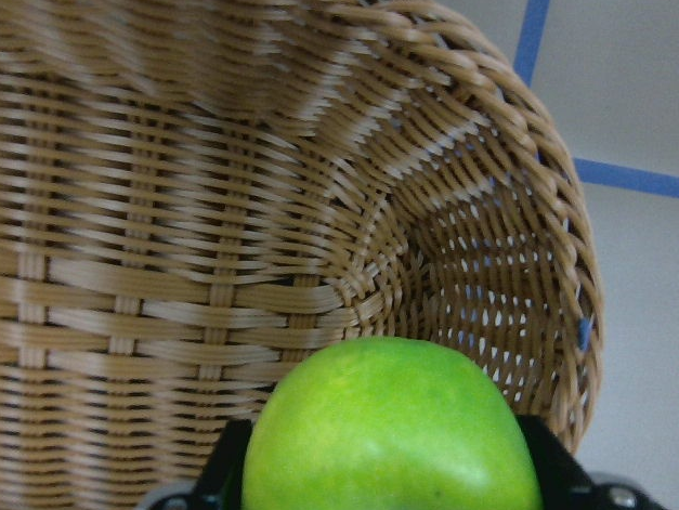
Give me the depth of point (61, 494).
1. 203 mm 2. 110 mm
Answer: 1
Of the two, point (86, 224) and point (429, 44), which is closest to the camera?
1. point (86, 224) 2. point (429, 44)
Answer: 2
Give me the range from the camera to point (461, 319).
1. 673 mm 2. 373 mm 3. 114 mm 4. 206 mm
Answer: 4
